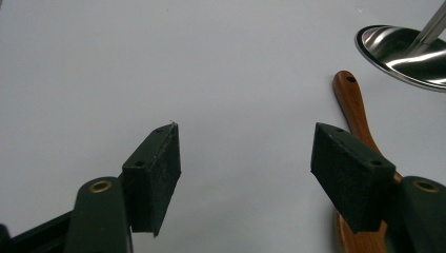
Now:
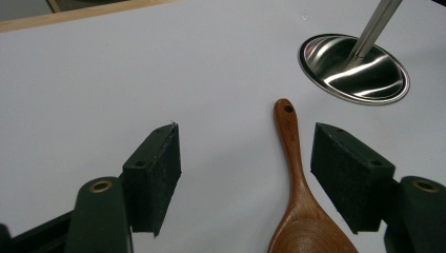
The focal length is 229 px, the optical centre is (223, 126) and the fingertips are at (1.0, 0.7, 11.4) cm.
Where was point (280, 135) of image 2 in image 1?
[342, 102]
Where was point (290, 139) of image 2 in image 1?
[356, 104]
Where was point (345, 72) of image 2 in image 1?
[409, 57]
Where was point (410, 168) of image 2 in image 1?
out of view
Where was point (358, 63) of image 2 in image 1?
[423, 50]
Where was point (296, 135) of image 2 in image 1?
[360, 102]
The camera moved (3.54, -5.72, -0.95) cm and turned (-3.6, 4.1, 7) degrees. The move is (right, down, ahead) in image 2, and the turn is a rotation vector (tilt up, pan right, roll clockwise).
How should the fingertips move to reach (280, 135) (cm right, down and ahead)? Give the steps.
In image 1: (342, 102)
Lens distortion: small
With the camera's turn undone = (342, 102) rotated by (3.6, -4.1, -7) degrees = (318, 75)
Disparity in y = 75 − 135 = -60 px
Pixels from centre = 75 − 126 = -51 px
Depth = (focal length × move down − pixels from centre × move ahead) ÷ disparity = (229 × (-5.72) − (-51) × (-0.95)) ÷ (-60) = (-1309.88 − 48.45) ÷ (-60) = -1358.33 ÷ (-60) = 22.6 cm
Right of the camera = (x − centre x) × depth ÷ focal length = (280 − 223) × 22.6 ÷ 229 = 5.6 cm
Down from the camera = (y − centre y) × depth ÷ focal length = (135 − 126) × 22.6 ÷ 229 = 0.9 cm
Offset = (right, down, depth) − fingertips = (5.6, 0.9, 22.6) − (1.0, 0.7, 11.4) = (4.6, 0.2, 11.2) cm
Would closing now pinch that exact spot? no
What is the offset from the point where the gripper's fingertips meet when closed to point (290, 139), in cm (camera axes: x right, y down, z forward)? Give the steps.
In image 1: (356, 104)
Lens distortion: small
With the camera's turn undone = (356, 104) rotated by (3.6, -4.1, -7) degrees = (332, 76)
Disparity in y = 76 − 139 = -63 px
Pixels from centre = 76 − 126 = -50 px
Depth = (focal length × move down − pixels from centre × move ahead) ÷ disparity = (229 × (-5.72) − (-50) × (-0.95)) ÷ (-63) = (-1309.88 − 47.5) ÷ (-63) = -1357.38 ÷ (-63) = 21.5 cm
Right of the camera = (x − centre x) × depth ÷ focal length = (290 − 223) × 21.5 ÷ 229 = 6.3 cm
Down from the camera = (y − centre y) × depth ÷ focal length = (139 − 126) × 21.5 ÷ 229 = 1.2 cm
Offset = (right, down, depth) − fingertips = (6.3, 1.2, 21.5) − (1.0, 0.7, 11.4) = (5.3, 0.5, 10.1) cm
Would closing now pinch that exact spot? no
